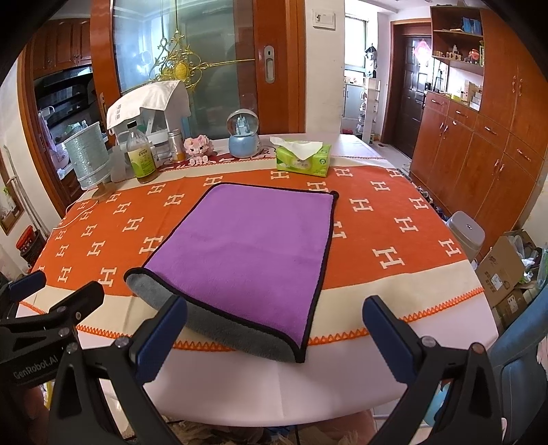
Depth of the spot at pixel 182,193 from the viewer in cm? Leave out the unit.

49.1

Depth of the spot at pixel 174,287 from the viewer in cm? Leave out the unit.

29.3

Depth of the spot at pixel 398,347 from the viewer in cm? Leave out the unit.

6.9

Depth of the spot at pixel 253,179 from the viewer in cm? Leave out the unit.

51.5

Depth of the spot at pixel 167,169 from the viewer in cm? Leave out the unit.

60.6

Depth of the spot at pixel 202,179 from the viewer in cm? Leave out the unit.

53.6

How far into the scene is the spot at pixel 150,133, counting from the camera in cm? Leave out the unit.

59.9

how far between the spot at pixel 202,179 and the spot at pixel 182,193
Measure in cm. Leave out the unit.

7.6

